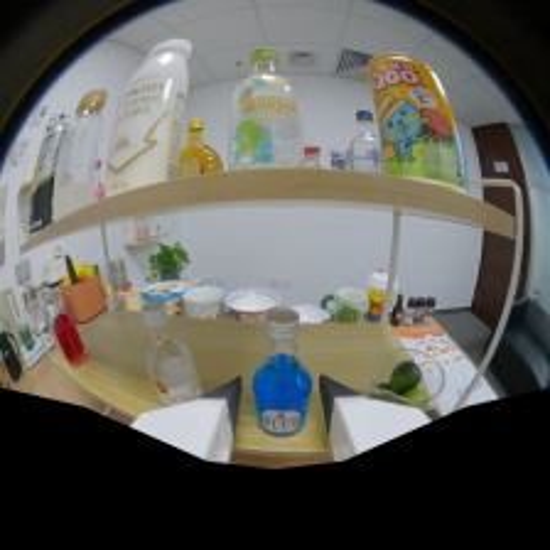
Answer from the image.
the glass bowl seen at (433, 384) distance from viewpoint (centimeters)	11
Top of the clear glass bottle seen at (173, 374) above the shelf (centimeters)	10
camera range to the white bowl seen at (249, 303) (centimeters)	55
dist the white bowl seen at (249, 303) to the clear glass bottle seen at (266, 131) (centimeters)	49
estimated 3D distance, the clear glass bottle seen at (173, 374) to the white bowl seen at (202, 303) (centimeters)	42
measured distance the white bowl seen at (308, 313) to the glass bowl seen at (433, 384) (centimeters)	47
